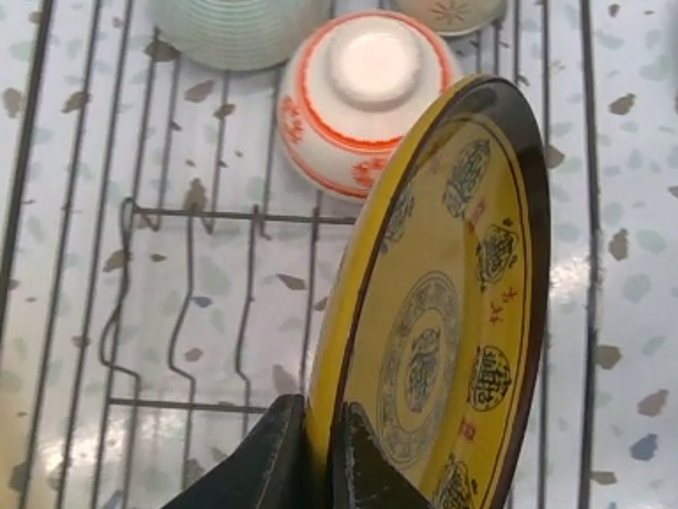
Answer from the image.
Is distance camera to the spot at pixel (592, 230) smaller than 26 cm?

No

So how far away from us is the spot at pixel (62, 423) in this picture? Use centimeters.

The spot at pixel (62, 423) sits about 38.9 cm away.

In terms of distance to the camera, which is greater: the spot at pixel (525, 147) or the spot at pixel (258, 398)?

My answer is the spot at pixel (258, 398).

Estimate the distance that separates the spot at pixel (62, 423) and the spot at pixel (519, 167). Use centimeters.

They're about 30.6 cm apart.

How much farther into the scene does the spot at pixel (368, 32) lie than the spot at pixel (519, 167)? Use centimeters.

I'd say 15.3 cm.

What distance separates the spot at pixel (90, 296) from the camera? Use centimeters.

Roughly 40.8 cm.

